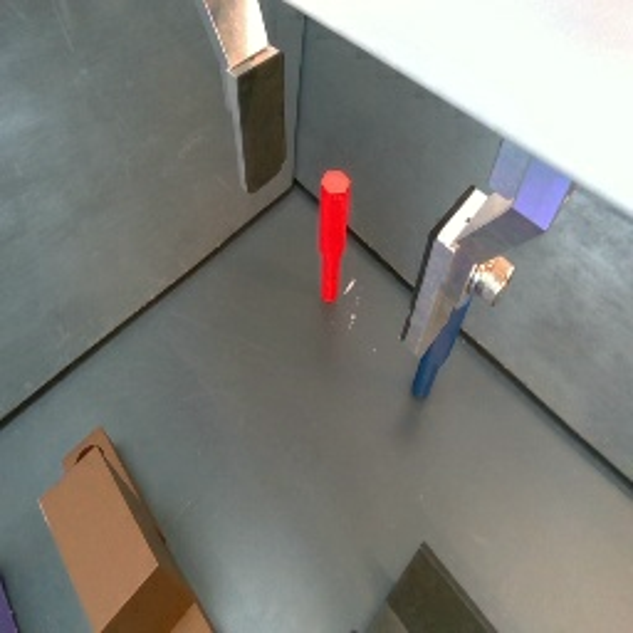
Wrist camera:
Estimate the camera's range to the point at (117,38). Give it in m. 0.333 m
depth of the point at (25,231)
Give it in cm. 30.5 cm
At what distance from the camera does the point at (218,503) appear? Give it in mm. 281 mm
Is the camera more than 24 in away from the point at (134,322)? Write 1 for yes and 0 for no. 0
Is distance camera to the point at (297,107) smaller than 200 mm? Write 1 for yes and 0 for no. 0
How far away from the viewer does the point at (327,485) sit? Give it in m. 0.286 m
